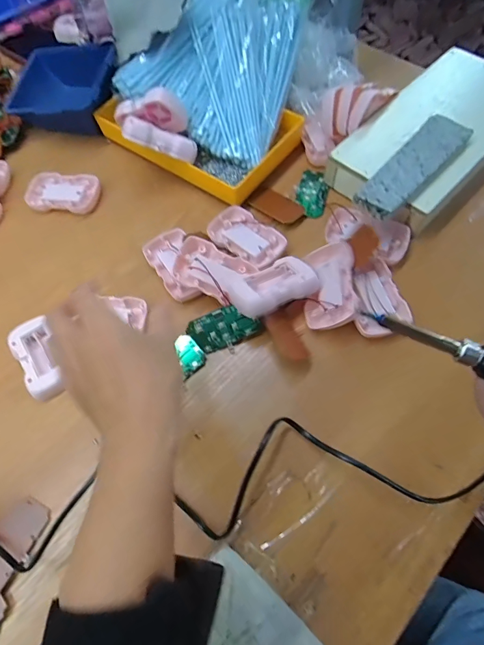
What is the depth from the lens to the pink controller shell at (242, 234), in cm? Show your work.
Opposite edges: (216, 216), (278, 259)
Physical span parallel to the image plane ≈ 8.8 cm
Apparent span = sqrt((278 - 216)^2 + (259 - 216)^2) = 75 px
Focal length ≈ 390 px
Depth = focal length * physical span / apparent span = 390 * 8.8 / 75 = 45.8 cm
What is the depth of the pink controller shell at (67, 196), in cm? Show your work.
Opposite edges: (26, 189), (100, 195)
Physical span parallel to the image plane ≈ 9.6 cm
Apparent span = sqrt((100 - 26)^2 + (195 - 189)^2) = 74 px
Depth = focal length * physical span / apparent span = 390 * 9.6 / 74 = 50.6 cm
